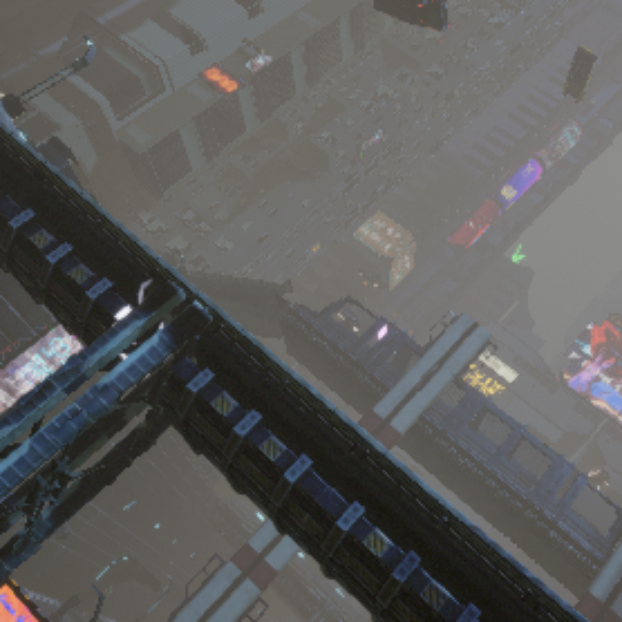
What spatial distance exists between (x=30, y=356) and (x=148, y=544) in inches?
1145

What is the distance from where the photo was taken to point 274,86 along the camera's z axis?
62.5 m

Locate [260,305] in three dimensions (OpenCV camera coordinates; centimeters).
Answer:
(-262, -40, 4363)

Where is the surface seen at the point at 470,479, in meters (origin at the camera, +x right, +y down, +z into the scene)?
(8.81, 9.07, 37.95)

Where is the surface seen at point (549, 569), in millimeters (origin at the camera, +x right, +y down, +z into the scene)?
(13478, 14430, 38797)

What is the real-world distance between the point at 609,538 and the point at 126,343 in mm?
29835

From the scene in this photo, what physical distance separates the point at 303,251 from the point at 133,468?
36.0 m

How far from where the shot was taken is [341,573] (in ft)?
44.1

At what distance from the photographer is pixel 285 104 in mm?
64989

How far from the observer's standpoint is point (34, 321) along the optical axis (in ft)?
109

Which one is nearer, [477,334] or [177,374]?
[177,374]

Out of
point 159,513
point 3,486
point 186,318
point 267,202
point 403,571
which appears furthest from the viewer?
point 267,202

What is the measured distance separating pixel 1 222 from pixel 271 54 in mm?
46921

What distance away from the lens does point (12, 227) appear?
55.4ft

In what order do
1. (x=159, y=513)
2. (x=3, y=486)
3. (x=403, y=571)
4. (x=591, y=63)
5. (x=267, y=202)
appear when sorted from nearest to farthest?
(x=403, y=571) → (x=3, y=486) → (x=591, y=63) → (x=159, y=513) → (x=267, y=202)

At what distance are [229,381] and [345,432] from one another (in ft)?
8.35

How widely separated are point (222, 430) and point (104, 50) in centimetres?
5070

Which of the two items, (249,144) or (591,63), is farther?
(249,144)

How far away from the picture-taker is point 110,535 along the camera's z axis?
173 ft

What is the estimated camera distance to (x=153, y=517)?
5633 centimetres

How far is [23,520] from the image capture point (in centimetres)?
3979

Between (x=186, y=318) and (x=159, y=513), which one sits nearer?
(x=186, y=318)

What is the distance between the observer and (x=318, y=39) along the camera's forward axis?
62715 mm
